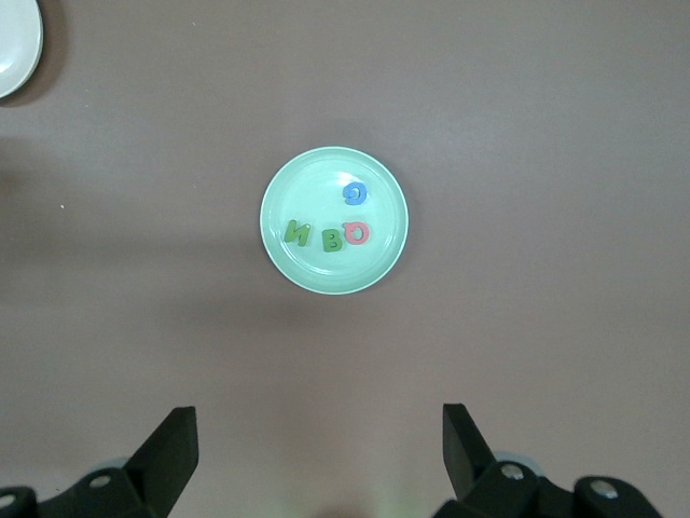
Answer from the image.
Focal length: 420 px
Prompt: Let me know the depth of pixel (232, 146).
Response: 56.6 centimeters

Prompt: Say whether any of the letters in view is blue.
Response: Yes, one is blue.

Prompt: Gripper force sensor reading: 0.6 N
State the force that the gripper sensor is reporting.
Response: The gripper force sensor reads 0.6 N.

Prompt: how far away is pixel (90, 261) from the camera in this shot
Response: 60.1 centimeters

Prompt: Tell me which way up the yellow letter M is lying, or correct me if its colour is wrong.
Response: The M is green, not yellow.

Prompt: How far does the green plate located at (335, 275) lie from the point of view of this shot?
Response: 58.6 centimeters

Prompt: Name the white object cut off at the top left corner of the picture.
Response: Part of a white plate or dish.

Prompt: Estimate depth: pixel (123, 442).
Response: 65.3 centimeters

